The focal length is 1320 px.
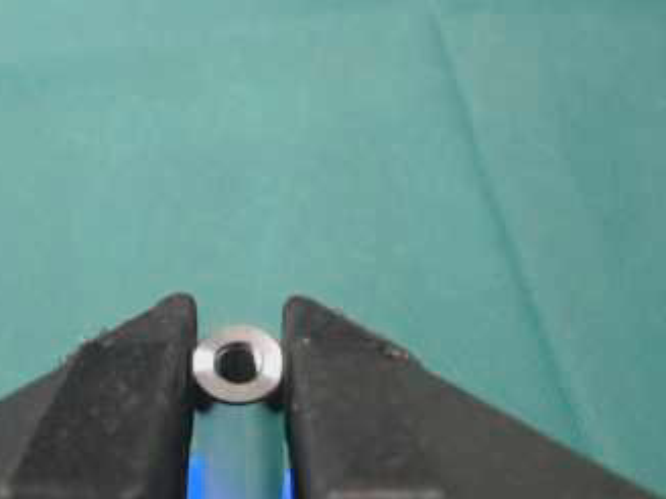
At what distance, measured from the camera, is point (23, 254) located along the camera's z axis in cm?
30.7

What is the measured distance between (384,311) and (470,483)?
20.1 cm

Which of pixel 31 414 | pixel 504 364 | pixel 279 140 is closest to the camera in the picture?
pixel 31 414

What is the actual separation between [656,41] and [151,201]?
13.9cm

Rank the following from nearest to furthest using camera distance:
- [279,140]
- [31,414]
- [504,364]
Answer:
1. [31,414]
2. [504,364]
3. [279,140]

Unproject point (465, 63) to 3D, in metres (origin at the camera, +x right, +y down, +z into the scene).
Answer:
(0.034, -0.048, 0.346)

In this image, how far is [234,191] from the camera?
12.58 inches

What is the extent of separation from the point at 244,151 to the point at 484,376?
0.084 meters

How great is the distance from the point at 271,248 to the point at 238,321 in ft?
0.065

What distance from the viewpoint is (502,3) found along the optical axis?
35.9 cm

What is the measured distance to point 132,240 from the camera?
310 millimetres

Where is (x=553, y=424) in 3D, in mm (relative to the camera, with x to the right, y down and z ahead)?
(47, 38, 285)

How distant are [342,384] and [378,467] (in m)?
0.019

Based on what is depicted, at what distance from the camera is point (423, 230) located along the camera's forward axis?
314 millimetres

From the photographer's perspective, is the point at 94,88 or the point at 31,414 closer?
the point at 31,414

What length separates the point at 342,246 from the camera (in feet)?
1.019

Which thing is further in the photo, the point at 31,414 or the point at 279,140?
the point at 279,140

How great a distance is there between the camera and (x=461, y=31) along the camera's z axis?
353 millimetres

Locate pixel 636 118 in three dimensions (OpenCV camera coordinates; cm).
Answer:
(7.5, -3.3, 33.7)

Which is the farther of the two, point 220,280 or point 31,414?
point 220,280

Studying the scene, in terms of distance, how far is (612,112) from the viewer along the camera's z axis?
337 millimetres

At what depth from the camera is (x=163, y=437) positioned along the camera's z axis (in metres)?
0.117

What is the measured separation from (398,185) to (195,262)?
0.053 meters
